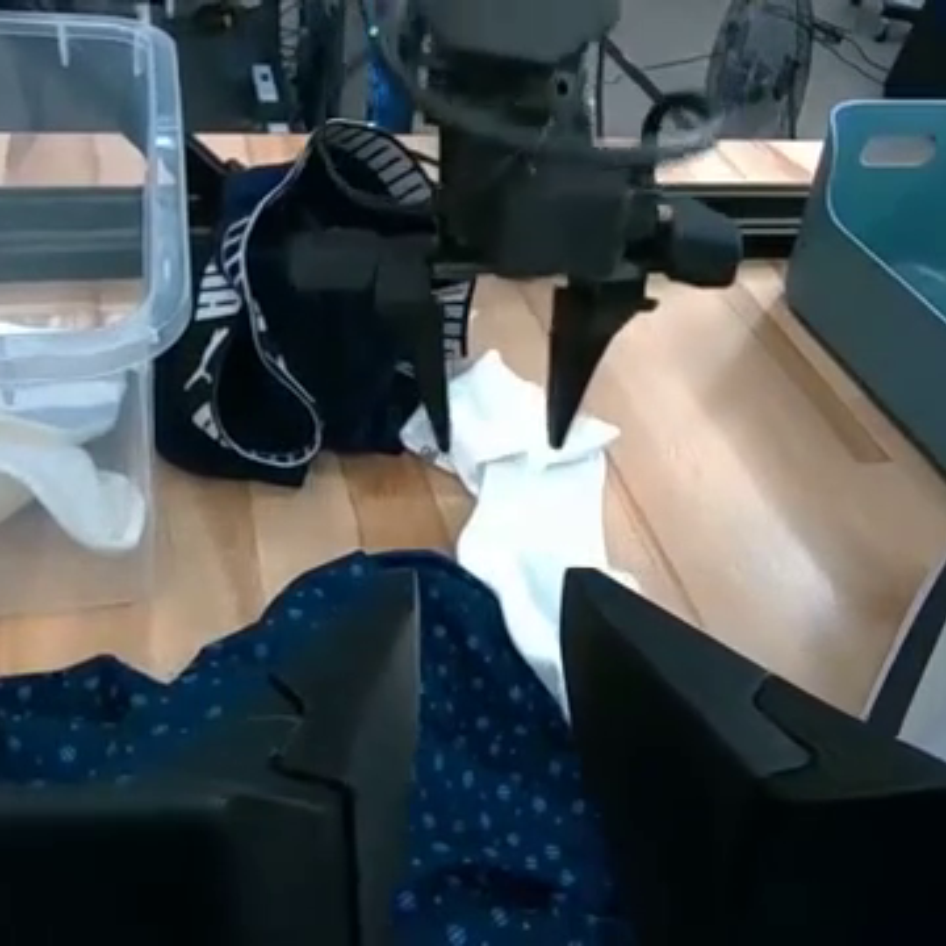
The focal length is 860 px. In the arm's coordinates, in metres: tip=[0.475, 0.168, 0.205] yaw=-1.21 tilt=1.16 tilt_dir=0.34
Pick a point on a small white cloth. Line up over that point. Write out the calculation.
Small white cloth: pixel (516, 474)
Spot straight below the gripper: below the image
Error right in the image ≈ 0.045 m
Error up in the image ≈ 0.238 m
Image right, in the arm's axes = (cos(yaw), sin(yaw)) = (cos(-1.21), sin(-1.21)) = (0.353, -0.936)
Image up, in the arm's axes = (-sin(yaw), cos(yaw)) = (0.936, 0.353)
Move = error right × image right + error up × image up = 0.045 × (0.353, -0.936) + 0.238 × (0.936, 0.353) = (0.239, 0.042) m
Target = tip + move = (0.475, 0.168) + (0.239, 0.042) = (0.714, 0.210) m
Distance to move = √(0.239² + 0.042²) = 0.243 m
Lined up before the move (within 0.02 m)? 0.243 ≥ 0.02, so no
